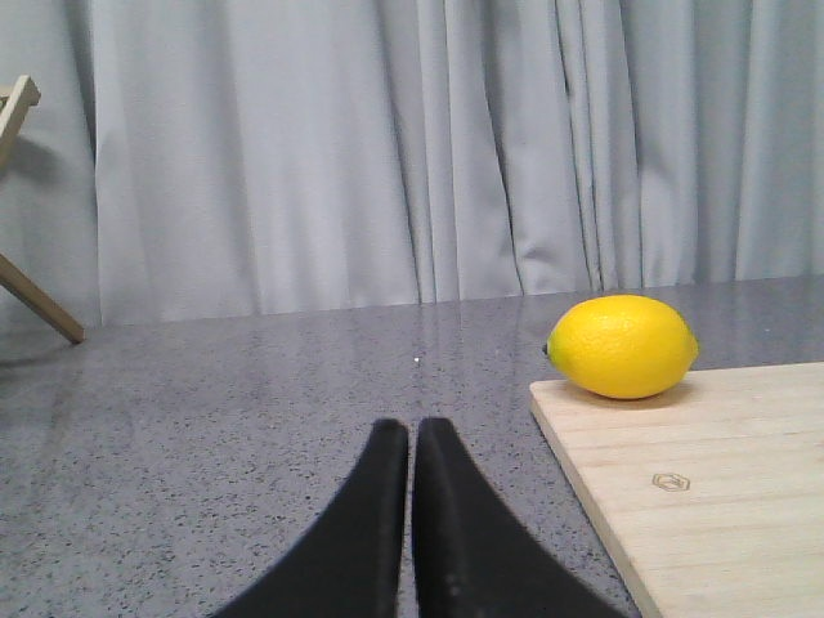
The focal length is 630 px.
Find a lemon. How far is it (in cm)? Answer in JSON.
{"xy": [621, 345], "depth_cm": 37.8}
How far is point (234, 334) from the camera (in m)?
0.681
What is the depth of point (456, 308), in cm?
72.1
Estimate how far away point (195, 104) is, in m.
0.697
